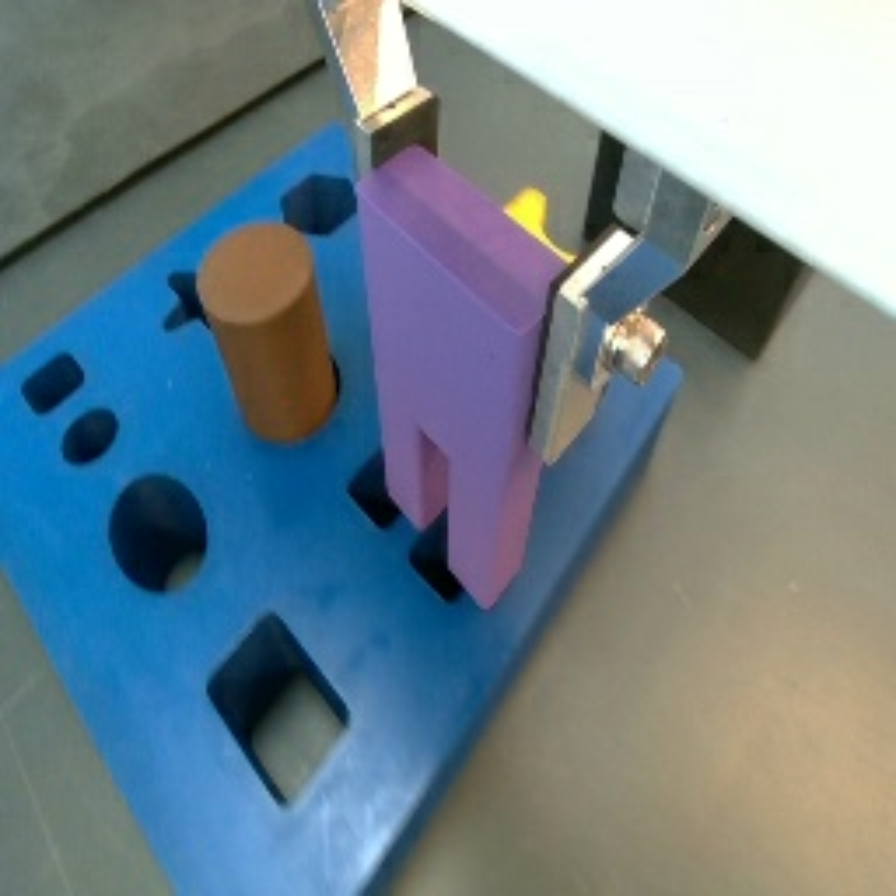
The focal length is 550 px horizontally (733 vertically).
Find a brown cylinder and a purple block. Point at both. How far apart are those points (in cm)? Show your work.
Brown cylinder: pixel (260, 295), depth ≈ 18.7 cm
Purple block: pixel (456, 288), depth ≈ 12.1 cm
Offset across the image ≈ 6.6 cm
Depth offset = 18.7 - 12.1 = 6.6 cm
Distance = sqrt(offset across the image^2 + depth offset^2) = sqrt(6.6^2 + 6.6^2) = 9.3 cm
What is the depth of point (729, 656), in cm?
23.0
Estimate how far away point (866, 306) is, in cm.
32.2
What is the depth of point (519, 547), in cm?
18.3
